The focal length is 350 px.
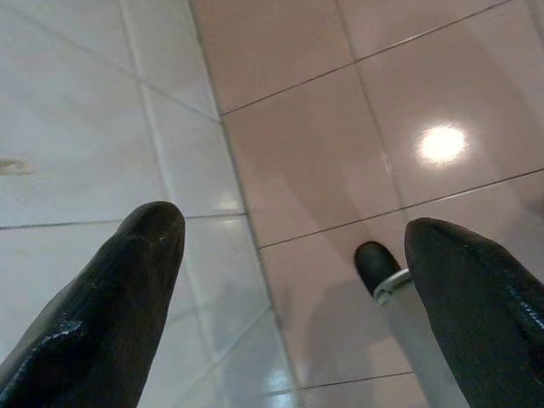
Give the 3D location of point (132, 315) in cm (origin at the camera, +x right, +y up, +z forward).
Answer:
(-2.8, -2.2, 6.7)

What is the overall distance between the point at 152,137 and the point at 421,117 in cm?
46.2

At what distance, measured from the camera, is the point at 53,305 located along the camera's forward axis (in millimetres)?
60

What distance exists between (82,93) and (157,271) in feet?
0.984

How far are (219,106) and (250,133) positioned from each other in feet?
0.275

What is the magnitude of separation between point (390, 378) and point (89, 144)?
2.017 feet

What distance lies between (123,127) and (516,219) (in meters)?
0.608

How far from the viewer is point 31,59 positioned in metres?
0.272

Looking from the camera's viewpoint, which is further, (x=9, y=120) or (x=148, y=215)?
(x=9, y=120)

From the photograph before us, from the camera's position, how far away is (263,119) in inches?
27.24

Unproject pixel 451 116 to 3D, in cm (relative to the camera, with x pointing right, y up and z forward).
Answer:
(30.8, 15.0, 60.1)

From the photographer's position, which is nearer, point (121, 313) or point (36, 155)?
point (121, 313)

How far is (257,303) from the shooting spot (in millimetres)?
603

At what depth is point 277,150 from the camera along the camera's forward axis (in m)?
0.684

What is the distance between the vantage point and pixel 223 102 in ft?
2.335

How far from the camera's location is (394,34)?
629 millimetres

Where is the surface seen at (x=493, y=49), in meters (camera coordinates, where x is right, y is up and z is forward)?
(0.372, 0.261, 0.585)

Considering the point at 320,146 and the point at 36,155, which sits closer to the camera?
the point at 36,155

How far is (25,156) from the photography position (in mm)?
242

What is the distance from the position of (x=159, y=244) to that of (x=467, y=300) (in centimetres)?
7.0

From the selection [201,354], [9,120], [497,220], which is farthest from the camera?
[497,220]

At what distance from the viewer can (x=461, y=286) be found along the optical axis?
74 millimetres

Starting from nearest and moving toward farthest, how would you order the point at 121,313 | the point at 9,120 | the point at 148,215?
the point at 121,313, the point at 148,215, the point at 9,120
